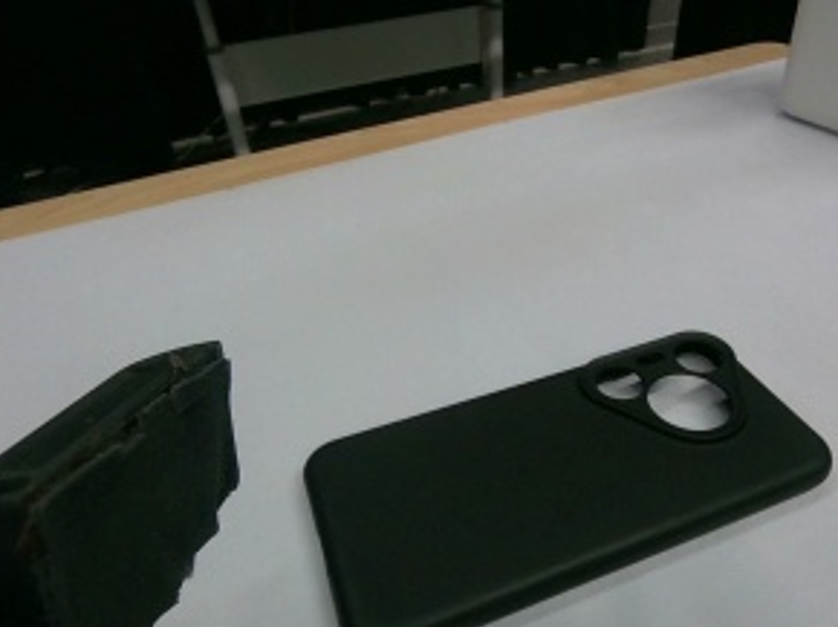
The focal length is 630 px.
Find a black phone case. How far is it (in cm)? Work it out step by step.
Position in the image: (564, 483)
Edge pixels: (326, 562), (787, 409)
Apparent span = √((787 - 326)² + (562 - 409)²) = 486 px
Physical span ≈ 16.1 cm
Depth = focal length · physical span / apparent span = 630 · 16.1 / 486 = 20.9 cm
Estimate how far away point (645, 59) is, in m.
2.59
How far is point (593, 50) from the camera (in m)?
2.52
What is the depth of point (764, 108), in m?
0.47
